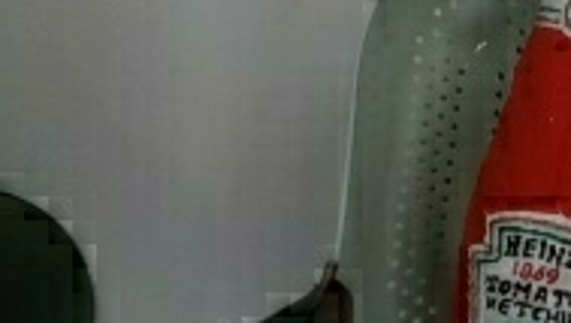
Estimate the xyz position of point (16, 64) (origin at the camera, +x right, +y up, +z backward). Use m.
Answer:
(-0.111, 0.041, -0.405)

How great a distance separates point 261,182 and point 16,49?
0.379 ft

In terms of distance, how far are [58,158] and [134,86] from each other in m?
0.044

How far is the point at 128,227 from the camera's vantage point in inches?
15.89

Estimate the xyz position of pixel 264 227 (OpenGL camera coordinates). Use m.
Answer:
(-0.009, -0.028, -0.400)

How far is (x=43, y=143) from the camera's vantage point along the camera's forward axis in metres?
0.407

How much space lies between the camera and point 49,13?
401 mm

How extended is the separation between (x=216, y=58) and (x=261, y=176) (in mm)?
53

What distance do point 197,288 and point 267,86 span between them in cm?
9.1

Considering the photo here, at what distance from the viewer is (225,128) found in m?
0.399

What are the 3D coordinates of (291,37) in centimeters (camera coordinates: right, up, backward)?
(0.3, 5.2, -39.3)

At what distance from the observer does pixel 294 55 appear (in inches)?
15.46

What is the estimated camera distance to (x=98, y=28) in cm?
40.0

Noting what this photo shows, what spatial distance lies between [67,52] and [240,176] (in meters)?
0.088

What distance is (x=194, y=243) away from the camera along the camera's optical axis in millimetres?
402

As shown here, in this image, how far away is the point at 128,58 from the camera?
400mm

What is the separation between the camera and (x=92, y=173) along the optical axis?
405 mm

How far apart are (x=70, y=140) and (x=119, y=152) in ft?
0.068
